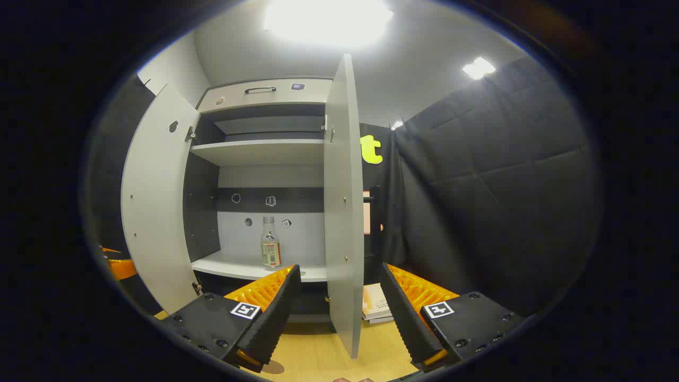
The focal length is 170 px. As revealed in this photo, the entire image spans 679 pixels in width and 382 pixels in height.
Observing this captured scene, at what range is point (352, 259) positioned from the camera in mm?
210

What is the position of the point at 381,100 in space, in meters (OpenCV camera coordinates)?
(0.396, -1.045, 1.372)

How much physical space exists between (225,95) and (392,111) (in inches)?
56.60

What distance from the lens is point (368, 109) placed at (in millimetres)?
1362

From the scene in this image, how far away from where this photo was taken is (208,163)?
1.858 ft

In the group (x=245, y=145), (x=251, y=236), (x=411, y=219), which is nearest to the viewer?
(x=245, y=145)

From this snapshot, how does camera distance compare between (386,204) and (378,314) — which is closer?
(378,314)

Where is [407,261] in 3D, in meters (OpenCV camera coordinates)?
(0.475, 0.530, 1.043)

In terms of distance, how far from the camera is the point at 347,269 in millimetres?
230

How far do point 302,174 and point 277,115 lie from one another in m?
0.330

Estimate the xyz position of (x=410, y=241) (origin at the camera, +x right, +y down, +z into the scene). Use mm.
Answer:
(483, 358, 1049)

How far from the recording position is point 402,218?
45.86 inches

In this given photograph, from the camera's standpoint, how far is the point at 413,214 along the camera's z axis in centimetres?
107.4

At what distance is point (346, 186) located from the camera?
0.776ft

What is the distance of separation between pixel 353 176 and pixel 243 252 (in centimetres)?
74.2

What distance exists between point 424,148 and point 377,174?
0.410m

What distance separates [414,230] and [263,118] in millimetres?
1142

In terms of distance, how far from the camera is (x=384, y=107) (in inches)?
55.25

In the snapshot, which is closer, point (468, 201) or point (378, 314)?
point (378, 314)

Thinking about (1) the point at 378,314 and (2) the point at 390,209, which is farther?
(2) the point at 390,209

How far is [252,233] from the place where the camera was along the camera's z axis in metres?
0.694

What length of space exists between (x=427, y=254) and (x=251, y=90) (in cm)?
135.1

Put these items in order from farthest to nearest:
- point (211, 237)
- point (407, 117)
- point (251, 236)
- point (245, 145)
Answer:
point (407, 117) → point (251, 236) → point (211, 237) → point (245, 145)
